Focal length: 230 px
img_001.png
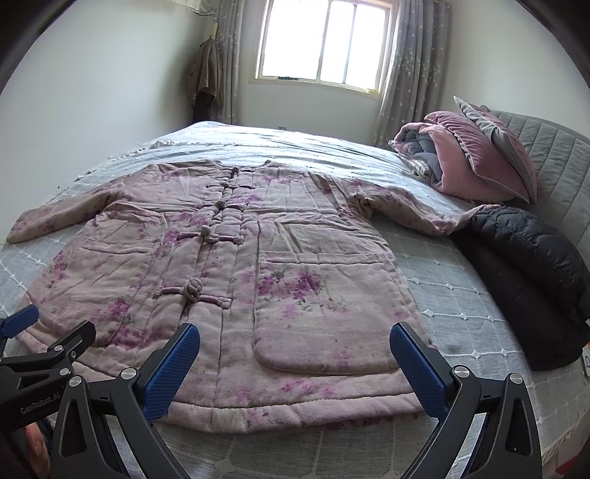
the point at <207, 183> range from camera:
44.5 cm.
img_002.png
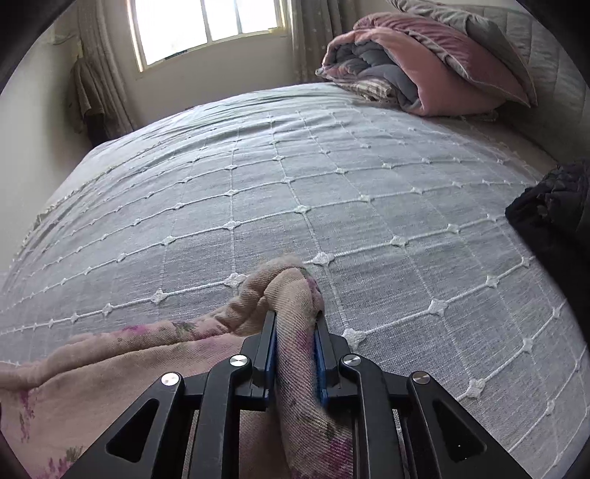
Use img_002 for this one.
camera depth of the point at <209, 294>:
17.0 cm.
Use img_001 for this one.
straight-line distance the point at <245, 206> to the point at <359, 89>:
234.7 cm.
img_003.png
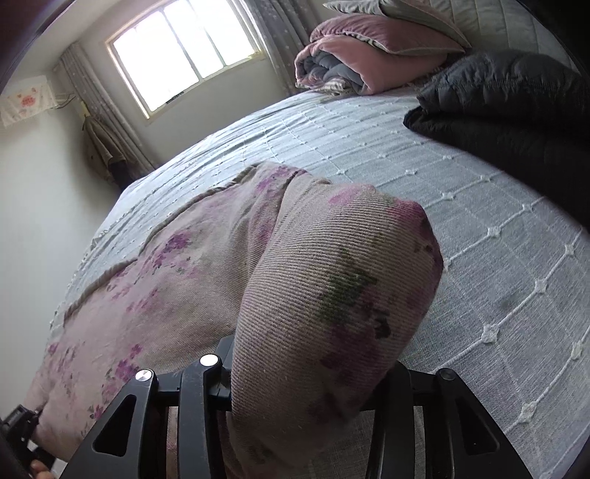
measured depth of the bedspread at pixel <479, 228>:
17.4 cm.
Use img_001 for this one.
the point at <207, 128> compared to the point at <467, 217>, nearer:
The point at <467, 217>.
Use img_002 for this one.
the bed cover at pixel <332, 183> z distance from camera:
25.7 cm.
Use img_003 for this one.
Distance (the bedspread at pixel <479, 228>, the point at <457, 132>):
19.4 cm.
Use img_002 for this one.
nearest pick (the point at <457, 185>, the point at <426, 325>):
The point at <426, 325>.
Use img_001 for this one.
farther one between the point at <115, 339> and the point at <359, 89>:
The point at <359, 89>.
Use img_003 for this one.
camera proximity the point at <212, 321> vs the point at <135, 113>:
The point at <212, 321>.
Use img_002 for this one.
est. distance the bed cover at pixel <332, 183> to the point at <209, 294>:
18.3 cm.
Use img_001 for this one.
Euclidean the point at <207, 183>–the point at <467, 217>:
58.5 cm.
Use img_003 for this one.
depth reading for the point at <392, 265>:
6.2 cm.
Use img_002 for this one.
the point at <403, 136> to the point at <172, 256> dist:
42.6 cm.
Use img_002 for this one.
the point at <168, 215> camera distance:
25.0 cm.
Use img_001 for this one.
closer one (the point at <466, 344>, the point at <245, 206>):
The point at <466, 344>.
